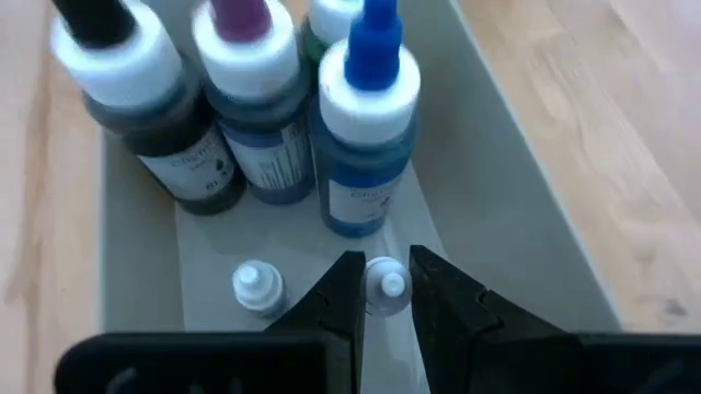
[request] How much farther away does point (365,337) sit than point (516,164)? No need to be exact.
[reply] My estimate is 44 millimetres.
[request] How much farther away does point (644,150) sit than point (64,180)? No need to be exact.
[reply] My estimate is 28 millimetres.
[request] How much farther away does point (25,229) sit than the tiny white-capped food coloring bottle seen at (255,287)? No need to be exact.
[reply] My estimate is 38 millimetres.
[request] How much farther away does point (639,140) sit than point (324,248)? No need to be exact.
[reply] My estimate is 39 millimetres.
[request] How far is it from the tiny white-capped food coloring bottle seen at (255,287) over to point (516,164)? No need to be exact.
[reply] Estimated: 101 millimetres.
